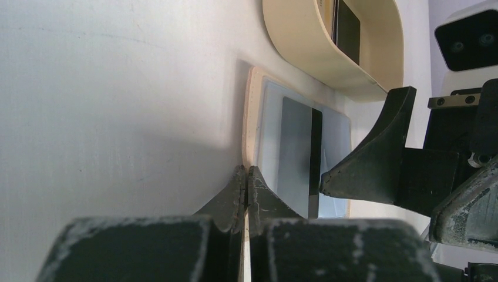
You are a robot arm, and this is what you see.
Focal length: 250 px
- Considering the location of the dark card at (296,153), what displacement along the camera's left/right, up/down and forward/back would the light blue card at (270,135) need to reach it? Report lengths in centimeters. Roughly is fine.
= 2 to the right, 1 down and 2 forward
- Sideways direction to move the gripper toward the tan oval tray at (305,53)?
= right
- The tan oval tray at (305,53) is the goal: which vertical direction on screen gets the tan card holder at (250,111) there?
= up
